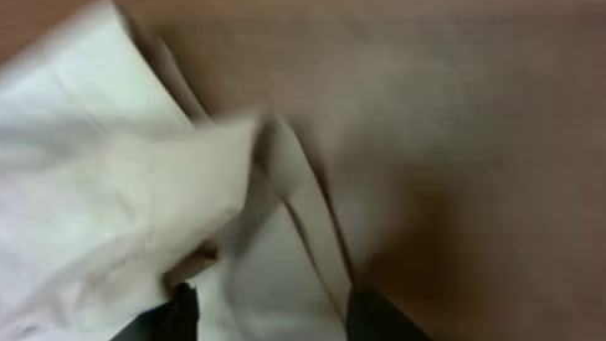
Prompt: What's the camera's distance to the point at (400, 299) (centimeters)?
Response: 12.2 centimeters

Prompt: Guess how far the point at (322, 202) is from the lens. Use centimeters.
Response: 12.7 centimeters

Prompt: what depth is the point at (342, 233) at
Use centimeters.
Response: 12.6 centimeters

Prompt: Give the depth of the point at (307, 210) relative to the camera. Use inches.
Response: 5.0 inches

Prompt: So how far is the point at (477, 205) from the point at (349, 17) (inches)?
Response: 2.7 inches

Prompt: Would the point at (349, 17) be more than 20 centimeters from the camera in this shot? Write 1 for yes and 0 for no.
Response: 0

